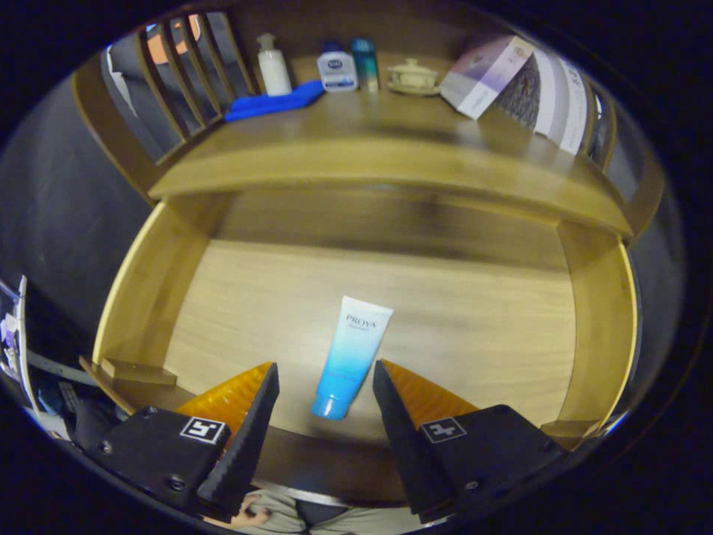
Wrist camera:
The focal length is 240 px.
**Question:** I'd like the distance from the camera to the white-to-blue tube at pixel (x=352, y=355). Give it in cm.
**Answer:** around 19.3 cm

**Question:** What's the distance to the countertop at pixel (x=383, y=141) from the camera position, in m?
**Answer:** around 0.178 m

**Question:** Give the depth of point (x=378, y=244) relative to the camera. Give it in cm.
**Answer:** around 25.9 cm

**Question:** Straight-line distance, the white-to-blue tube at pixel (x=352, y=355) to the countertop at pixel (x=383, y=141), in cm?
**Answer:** around 21.3 cm

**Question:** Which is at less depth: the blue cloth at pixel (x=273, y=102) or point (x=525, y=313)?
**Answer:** point (x=525, y=313)

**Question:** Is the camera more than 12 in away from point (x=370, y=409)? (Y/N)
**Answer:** N

